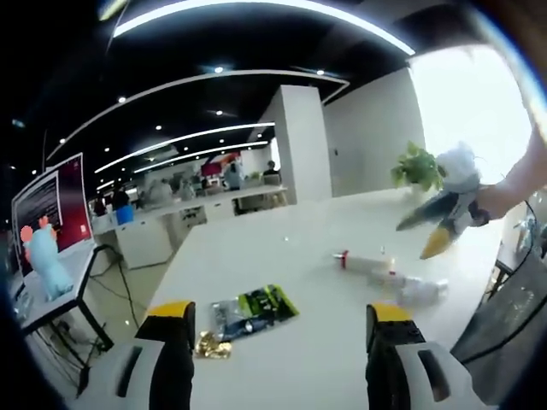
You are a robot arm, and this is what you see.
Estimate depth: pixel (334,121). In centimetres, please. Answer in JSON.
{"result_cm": 321.8}
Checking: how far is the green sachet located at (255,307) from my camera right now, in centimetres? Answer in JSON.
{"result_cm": 32.4}
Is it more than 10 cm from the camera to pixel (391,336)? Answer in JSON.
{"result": false}
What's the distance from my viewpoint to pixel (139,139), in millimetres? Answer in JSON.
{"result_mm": 3108}
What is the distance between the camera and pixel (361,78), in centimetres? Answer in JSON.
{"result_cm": 217.1}
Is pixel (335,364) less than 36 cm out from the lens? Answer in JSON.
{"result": true}
